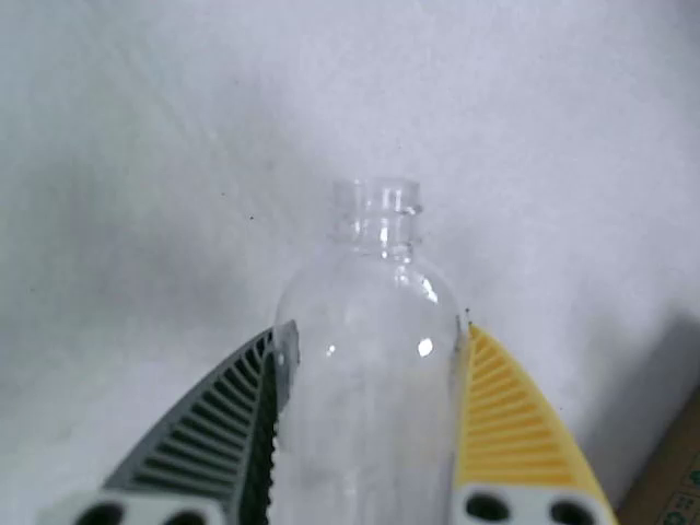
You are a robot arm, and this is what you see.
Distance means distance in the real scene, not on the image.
How far is the spot at pixel column 570, row 118 to the spot at pixel column 88, row 421?
Roughly 21.9 cm
How far is the spot at pixel column 546, row 459 to the spot at pixel column 27, row 269?
Roughly 14.5 cm
How far is the spot at pixel column 488, row 293 to the spot at pixel column 59, row 31?
Roughly 17.3 cm
Need depth of the spot at pixel column 488, row 293 from the camera.
Roughly 19.1 cm
Determine whether the spot at pixel column 341, row 31 is positioned at a distance of less than 8.3 cm from the camera.
No
